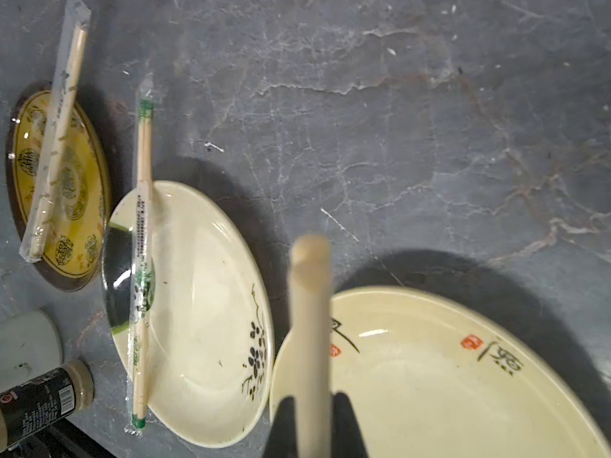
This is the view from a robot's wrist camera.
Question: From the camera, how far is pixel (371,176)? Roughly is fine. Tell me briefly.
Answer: It's 184mm away.

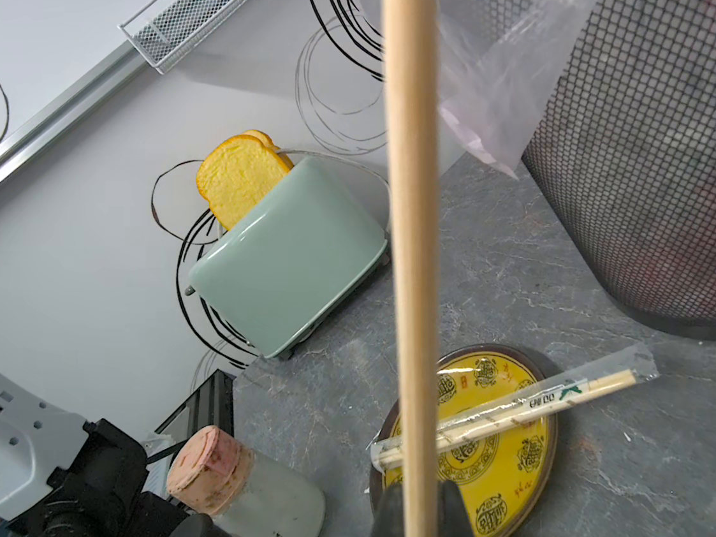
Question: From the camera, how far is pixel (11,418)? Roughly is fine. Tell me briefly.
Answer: It's 370mm away.

